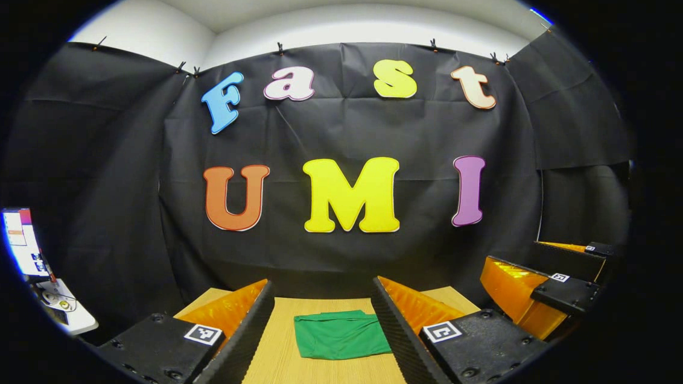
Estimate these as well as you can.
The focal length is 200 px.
How far does the camera sit from the spot at pixel column 369, row 144 in inches? -> 25.5
So how far away from us is the spot at pixel column 329, row 75 in this picture in inches? -> 25.4
Range to the spot at pixel column 323, row 93 in inches? -> 25.5
Need depth of the spot at pixel column 304, row 81 from the camera. Give it in inches. -> 25.4
